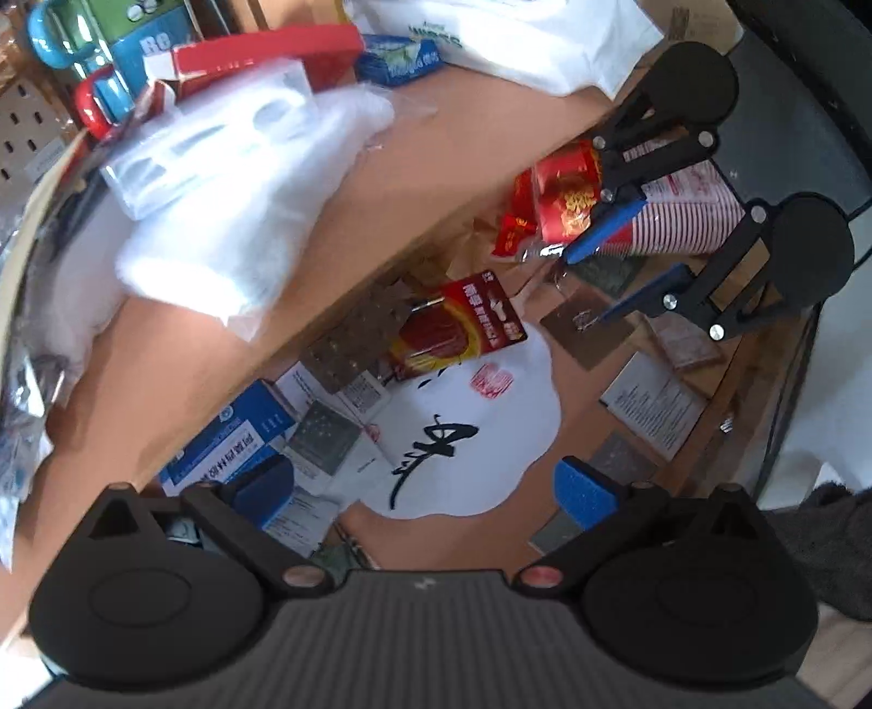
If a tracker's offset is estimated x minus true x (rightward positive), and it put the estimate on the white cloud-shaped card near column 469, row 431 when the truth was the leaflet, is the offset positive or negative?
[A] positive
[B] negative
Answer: [B]
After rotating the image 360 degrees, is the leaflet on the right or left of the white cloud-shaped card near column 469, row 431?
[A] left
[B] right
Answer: [B]
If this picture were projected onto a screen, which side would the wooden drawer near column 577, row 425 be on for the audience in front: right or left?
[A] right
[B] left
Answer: [A]
